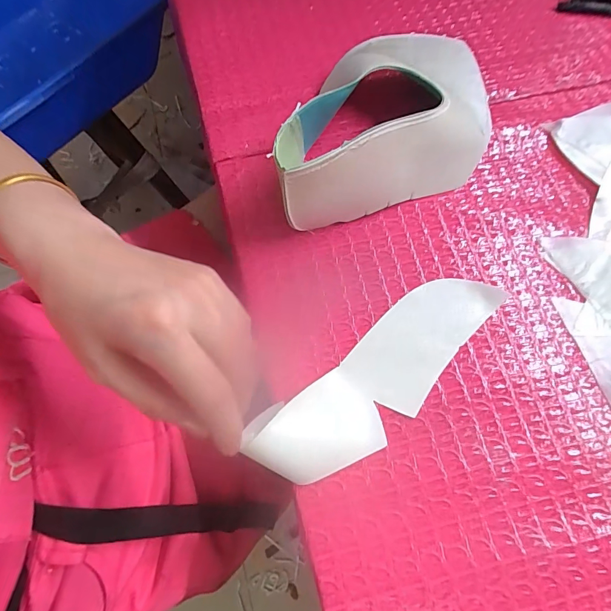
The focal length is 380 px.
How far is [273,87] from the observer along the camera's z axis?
15.36 inches

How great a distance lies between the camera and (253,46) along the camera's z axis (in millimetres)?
413

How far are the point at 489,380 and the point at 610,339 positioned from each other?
0.100 metres

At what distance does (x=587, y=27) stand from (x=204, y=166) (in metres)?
1.171

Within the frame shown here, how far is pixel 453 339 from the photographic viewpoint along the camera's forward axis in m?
0.288

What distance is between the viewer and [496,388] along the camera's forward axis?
10.81 inches

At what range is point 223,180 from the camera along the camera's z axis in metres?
0.350

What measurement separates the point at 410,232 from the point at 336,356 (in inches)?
5.00

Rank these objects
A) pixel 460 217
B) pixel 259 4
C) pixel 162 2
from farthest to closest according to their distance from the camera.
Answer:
pixel 162 2 > pixel 259 4 > pixel 460 217

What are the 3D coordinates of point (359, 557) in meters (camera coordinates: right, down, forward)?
(0.033, 0.157, 0.238)

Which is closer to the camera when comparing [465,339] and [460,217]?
[465,339]

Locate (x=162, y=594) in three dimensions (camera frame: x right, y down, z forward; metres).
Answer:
(-0.124, 0.250, 0.329)

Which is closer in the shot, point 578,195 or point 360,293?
point 360,293

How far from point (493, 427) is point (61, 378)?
1.062 feet

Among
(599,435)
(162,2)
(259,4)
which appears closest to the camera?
(599,435)

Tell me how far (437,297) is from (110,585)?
1.085 feet

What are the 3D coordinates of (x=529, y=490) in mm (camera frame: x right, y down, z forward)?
(148, 122, 252)

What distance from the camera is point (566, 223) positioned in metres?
0.323

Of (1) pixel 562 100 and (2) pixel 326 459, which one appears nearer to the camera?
(2) pixel 326 459

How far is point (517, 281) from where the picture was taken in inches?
12.04

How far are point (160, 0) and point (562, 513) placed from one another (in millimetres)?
1066

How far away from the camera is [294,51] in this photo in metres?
0.406

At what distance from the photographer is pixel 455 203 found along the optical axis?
0.332 m
